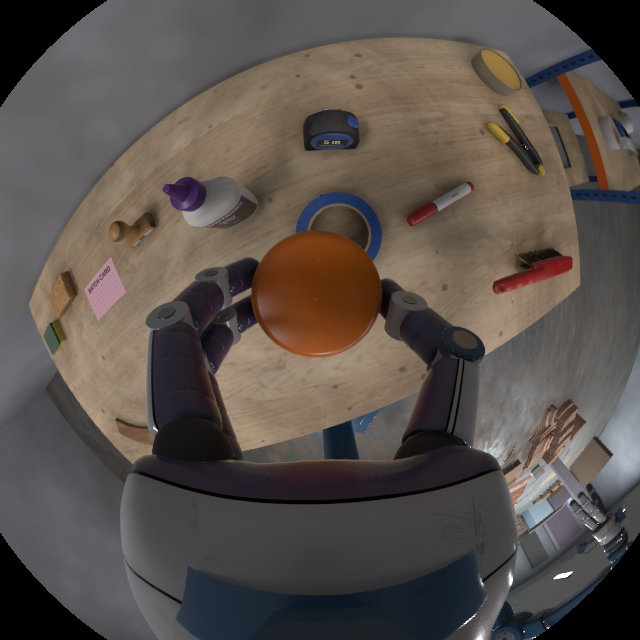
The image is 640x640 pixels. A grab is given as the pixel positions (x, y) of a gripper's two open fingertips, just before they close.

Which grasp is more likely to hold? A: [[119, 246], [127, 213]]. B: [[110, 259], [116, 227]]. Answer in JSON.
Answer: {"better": "A", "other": "finger_hits_object"}

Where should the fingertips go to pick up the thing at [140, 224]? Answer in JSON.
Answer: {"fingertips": [[119, 211], [135, 248]]}

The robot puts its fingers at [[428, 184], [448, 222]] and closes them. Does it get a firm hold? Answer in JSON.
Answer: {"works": true}

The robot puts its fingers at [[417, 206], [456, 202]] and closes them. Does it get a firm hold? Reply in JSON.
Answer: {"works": false, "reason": "too_narrow"}

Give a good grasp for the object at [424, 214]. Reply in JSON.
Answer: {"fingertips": [[434, 191], [446, 213]]}

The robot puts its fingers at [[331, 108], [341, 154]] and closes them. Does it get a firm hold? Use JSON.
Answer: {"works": true}

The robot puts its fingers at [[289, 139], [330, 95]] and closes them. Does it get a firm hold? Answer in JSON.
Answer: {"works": false, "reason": "slips"}

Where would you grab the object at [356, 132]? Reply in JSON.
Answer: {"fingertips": [[326, 107], [335, 155]]}

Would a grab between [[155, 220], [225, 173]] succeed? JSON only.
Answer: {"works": true}

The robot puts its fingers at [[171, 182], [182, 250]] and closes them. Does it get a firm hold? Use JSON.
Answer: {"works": false, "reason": "slips"}

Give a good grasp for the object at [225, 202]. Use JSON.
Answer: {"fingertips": [[180, 225], [203, 166]]}

